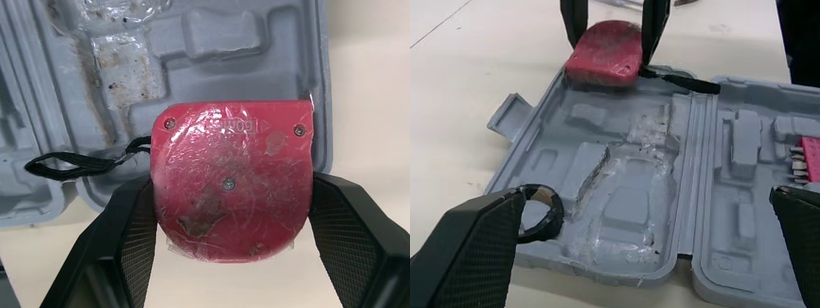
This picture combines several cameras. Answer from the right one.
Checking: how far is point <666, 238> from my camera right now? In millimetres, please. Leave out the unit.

216

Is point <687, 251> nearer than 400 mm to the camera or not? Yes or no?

yes

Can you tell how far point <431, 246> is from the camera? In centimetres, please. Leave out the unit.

6.6

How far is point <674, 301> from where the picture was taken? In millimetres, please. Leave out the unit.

197

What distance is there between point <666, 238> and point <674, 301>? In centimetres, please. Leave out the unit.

3.5

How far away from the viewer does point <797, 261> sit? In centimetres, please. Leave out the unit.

8.9

